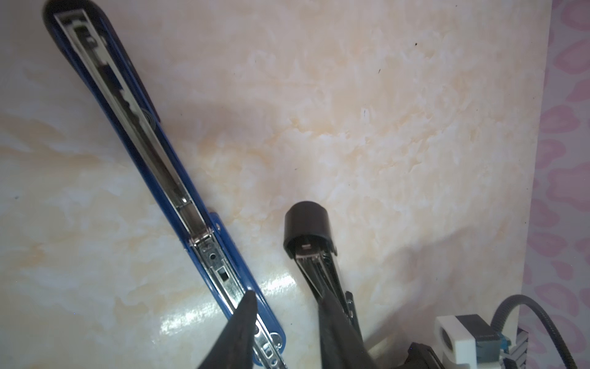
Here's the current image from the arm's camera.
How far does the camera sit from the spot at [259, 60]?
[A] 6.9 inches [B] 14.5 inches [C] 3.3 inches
[A]

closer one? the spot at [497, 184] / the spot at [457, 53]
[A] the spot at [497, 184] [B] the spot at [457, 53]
[B]

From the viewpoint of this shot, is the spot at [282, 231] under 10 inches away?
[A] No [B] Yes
[B]

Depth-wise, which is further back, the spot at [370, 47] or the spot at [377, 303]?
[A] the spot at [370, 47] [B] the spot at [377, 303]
[B]

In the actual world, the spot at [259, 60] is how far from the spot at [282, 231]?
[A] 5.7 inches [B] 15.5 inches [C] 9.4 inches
[A]

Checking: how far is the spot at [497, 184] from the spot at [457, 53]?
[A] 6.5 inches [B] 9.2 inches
[B]

